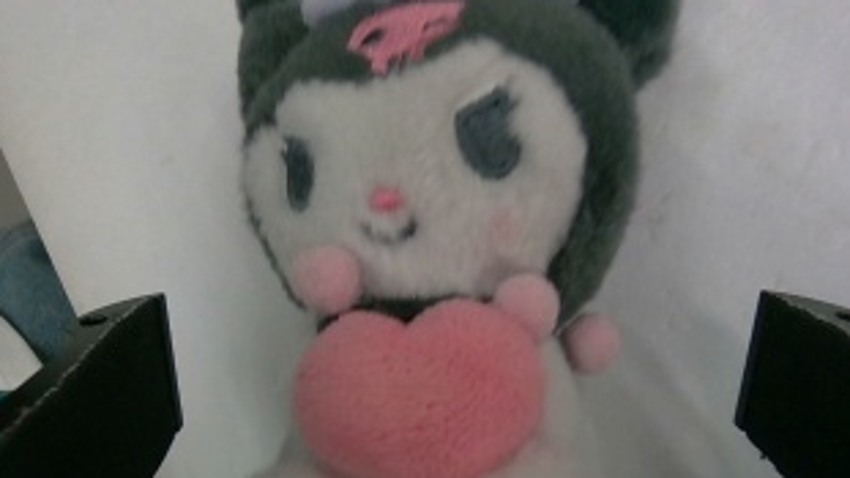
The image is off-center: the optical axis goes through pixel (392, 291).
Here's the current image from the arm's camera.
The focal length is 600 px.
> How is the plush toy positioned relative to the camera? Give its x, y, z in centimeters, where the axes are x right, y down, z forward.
(0.7, -2.8, 7.9)
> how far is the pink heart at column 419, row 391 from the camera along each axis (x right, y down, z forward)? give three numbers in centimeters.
(0.3, 1.2, 7.0)
